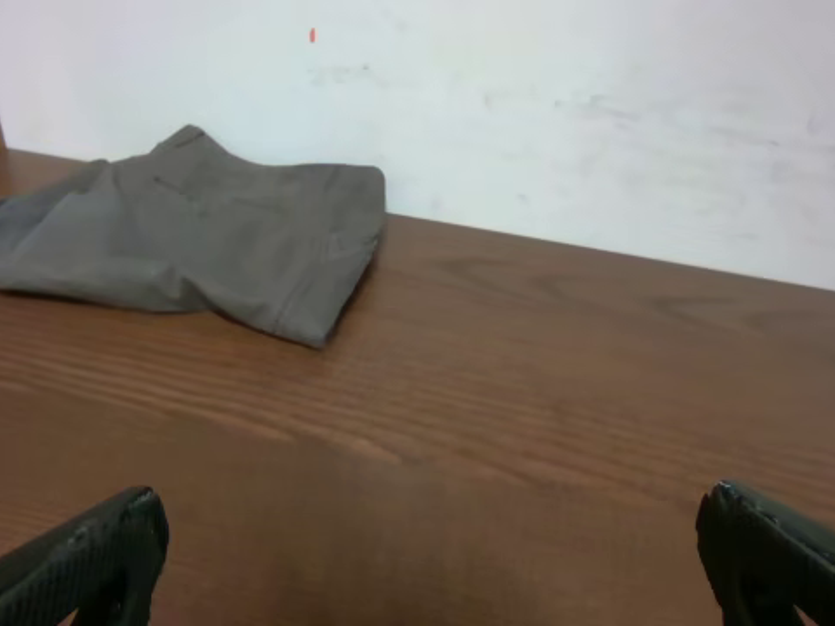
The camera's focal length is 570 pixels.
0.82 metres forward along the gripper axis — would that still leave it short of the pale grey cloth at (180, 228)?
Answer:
nope
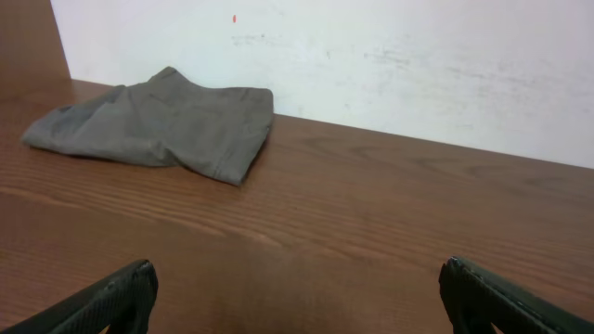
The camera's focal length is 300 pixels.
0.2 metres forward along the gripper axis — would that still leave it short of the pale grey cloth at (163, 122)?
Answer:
yep
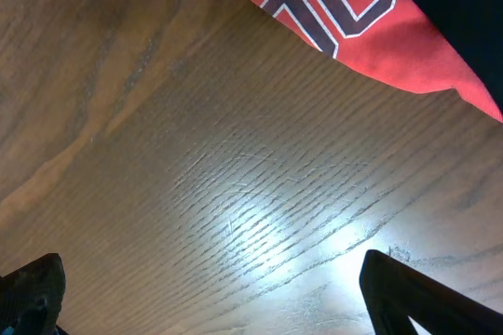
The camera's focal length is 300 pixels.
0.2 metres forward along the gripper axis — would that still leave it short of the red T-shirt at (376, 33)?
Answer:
nope
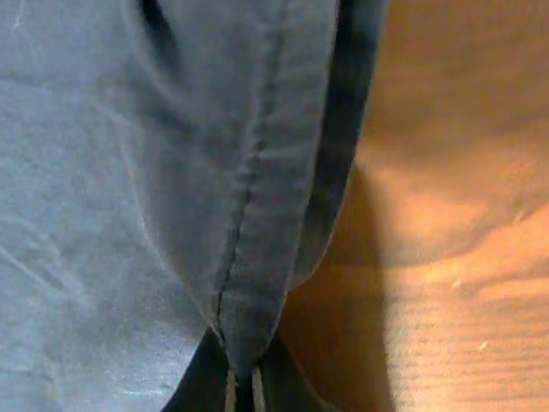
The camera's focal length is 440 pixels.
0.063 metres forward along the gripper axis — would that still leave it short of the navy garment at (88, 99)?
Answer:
yep
